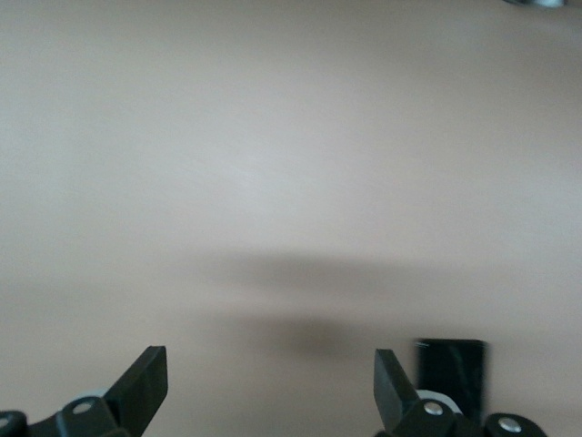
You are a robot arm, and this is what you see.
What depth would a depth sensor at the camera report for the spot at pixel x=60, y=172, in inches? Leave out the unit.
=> 13.8
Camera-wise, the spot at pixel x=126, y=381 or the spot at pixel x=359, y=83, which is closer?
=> spot at pixel x=126, y=381
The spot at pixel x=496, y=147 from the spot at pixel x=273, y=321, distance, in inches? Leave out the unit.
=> 11.3
